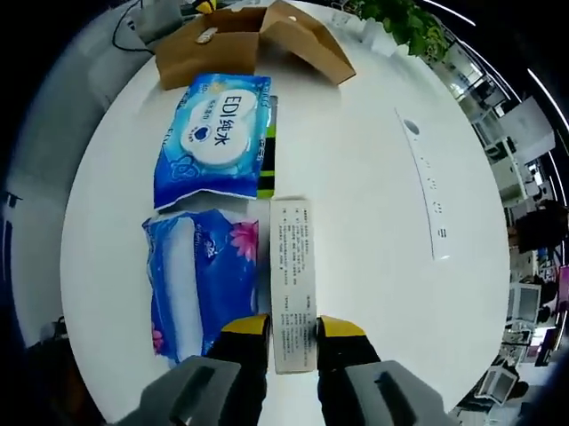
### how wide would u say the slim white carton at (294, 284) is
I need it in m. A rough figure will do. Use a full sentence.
A gripper closing on the slim white carton at (294, 284) needs an opening of about 0.03 meters.

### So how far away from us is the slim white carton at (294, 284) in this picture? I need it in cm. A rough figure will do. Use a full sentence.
Measured from the camera, the slim white carton at (294, 284) is 11 centimeters away.

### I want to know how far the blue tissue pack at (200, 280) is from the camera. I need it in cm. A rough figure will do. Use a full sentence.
The estimated depth of the blue tissue pack at (200, 280) from the camera is 11 centimeters.

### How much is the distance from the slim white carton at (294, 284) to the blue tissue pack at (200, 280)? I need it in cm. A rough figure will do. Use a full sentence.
The 3D distance between the slim white carton at (294, 284) and the blue tissue pack at (200, 280) comes to 6 centimeters.

